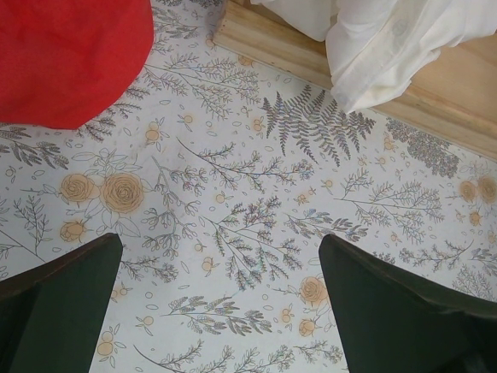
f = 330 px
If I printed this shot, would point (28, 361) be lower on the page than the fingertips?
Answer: Yes.
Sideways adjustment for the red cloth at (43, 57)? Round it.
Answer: Left by 15 centimeters.
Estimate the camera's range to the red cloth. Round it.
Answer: Around 28 centimeters.
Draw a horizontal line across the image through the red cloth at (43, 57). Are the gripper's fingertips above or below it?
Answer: Below.
